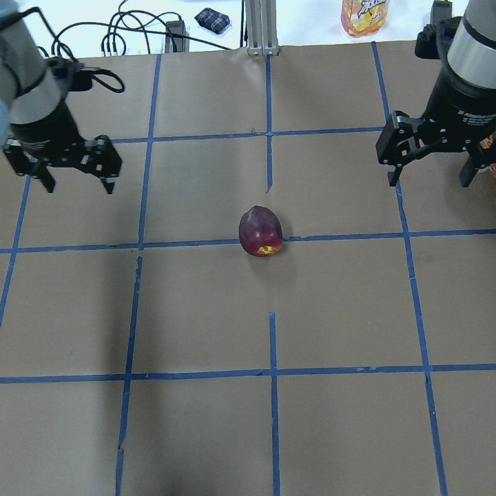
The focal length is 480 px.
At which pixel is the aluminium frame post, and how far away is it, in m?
(260, 15), 0.973 m
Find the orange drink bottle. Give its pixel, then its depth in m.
(359, 18), 1.144 m
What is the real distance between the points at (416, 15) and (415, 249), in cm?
68.7
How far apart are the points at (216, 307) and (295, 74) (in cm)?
54.3
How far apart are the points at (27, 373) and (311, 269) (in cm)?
51.2
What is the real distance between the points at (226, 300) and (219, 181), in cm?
24.6
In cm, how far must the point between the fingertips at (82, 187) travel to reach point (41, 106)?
18.9
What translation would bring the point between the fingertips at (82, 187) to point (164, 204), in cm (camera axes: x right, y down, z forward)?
8.2, 0.8, 20.7
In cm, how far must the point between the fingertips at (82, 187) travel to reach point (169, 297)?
24.3
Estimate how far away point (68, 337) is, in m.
0.829
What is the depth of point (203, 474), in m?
0.729
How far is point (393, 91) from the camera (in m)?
1.006
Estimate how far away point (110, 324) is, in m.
0.833
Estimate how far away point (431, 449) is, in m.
0.725
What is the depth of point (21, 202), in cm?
94.5
